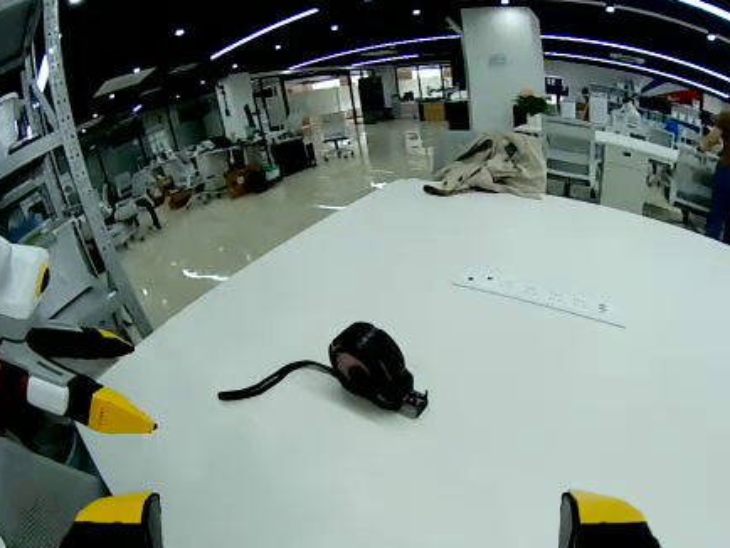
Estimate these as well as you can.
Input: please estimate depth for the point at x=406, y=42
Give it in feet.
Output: 17.9
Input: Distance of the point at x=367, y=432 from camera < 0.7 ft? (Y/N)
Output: N
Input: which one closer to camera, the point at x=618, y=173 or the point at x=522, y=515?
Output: point at x=522, y=515
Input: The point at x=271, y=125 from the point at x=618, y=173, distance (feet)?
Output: 16.8
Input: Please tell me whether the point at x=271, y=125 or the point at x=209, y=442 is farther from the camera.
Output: point at x=271, y=125
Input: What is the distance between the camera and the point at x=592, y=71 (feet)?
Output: 14.6
